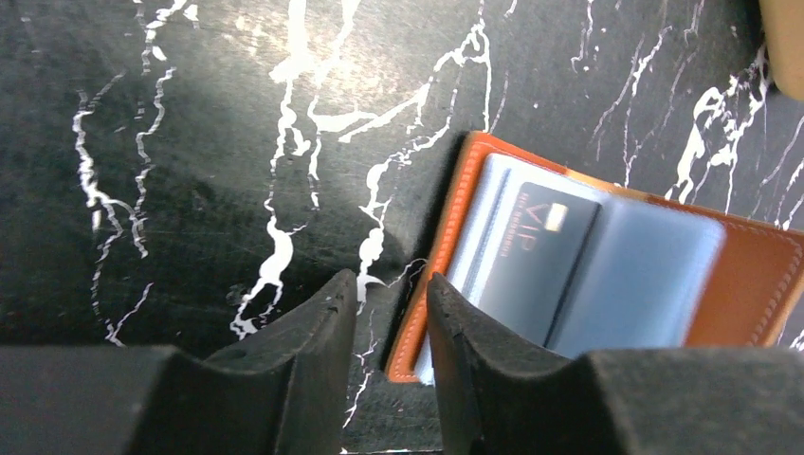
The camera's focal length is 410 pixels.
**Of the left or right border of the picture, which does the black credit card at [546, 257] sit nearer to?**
right

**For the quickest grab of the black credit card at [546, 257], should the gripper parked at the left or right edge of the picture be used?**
right

